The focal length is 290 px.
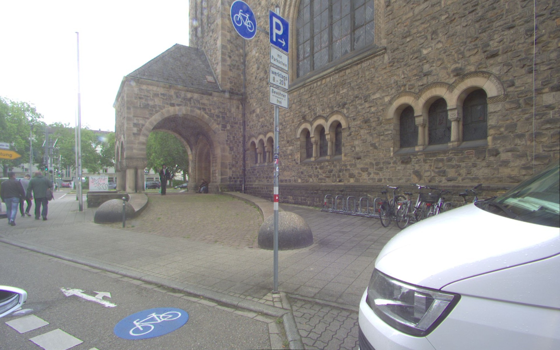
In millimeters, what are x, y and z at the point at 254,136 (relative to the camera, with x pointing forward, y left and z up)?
(18219, 1634, 2689)

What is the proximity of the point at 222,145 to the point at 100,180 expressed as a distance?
26002mm

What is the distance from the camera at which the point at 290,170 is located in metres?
15.1

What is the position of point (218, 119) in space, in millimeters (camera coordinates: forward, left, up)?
(18413, 3951, 3780)

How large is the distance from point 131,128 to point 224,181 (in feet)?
19.9

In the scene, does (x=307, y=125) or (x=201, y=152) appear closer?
(x=307, y=125)

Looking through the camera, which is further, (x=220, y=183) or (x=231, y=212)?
(x=220, y=183)

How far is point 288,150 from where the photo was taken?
15238 millimetres

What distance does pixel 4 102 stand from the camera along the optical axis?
190 feet

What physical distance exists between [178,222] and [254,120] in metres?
10.3

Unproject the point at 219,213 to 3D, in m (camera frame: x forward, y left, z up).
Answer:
(11.18, 2.39, -1.24)

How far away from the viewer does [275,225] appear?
6.22 meters

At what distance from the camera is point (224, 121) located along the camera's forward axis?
60.9 feet

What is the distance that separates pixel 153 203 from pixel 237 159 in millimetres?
6790

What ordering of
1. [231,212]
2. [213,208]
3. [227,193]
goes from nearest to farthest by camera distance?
1. [231,212]
2. [213,208]
3. [227,193]

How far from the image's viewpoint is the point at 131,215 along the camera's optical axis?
1034 centimetres

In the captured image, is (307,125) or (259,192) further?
(259,192)

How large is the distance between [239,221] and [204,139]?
42.9ft

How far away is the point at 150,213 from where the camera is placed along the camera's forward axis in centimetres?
1120

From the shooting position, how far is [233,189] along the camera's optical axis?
18.9 metres

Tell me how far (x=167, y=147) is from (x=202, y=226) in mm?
61720

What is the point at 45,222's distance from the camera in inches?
386

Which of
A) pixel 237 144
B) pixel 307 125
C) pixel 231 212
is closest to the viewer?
pixel 231 212
